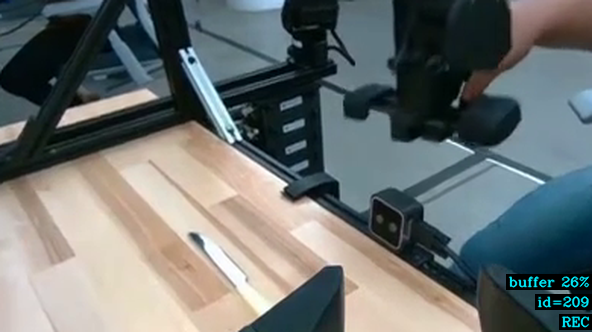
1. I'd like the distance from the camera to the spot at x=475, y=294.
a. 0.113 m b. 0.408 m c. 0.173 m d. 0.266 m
b
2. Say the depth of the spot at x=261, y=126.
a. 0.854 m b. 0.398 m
a
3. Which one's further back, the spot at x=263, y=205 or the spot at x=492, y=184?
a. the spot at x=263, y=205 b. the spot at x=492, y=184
b
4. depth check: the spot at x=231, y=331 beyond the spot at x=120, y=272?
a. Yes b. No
b
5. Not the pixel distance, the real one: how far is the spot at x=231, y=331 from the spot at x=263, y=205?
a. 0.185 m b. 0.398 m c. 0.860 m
a
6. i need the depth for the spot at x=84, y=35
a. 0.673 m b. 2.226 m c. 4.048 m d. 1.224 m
a
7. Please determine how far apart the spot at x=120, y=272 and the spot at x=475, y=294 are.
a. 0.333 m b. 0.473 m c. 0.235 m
a
